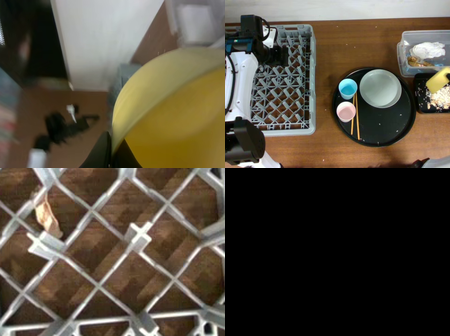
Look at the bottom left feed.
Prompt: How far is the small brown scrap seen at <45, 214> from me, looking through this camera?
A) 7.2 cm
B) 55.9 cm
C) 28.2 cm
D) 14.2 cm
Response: C) 28.2 cm

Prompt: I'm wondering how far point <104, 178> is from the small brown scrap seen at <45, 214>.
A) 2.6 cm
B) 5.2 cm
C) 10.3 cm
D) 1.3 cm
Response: B) 5.2 cm

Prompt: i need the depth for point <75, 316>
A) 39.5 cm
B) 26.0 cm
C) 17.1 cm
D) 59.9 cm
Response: B) 26.0 cm

